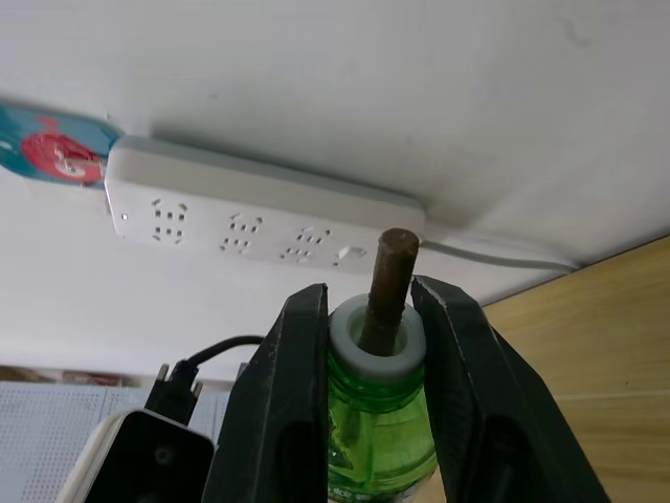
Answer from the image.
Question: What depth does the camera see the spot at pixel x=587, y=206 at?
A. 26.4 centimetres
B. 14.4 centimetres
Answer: A

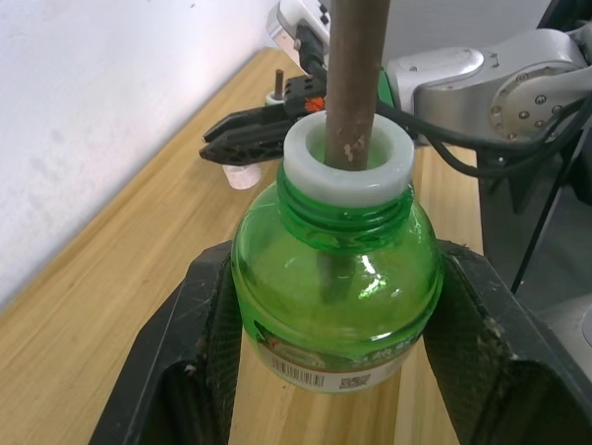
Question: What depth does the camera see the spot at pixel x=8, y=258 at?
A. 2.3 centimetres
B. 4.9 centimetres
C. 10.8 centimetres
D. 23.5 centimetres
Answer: D

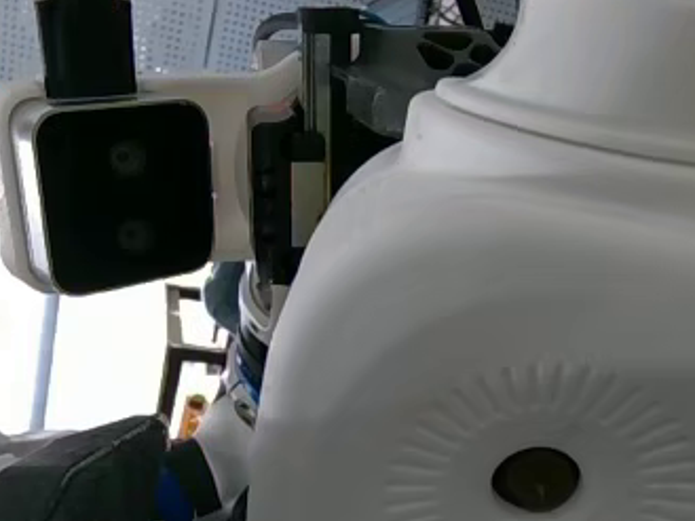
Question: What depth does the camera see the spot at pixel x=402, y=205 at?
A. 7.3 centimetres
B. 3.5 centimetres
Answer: A

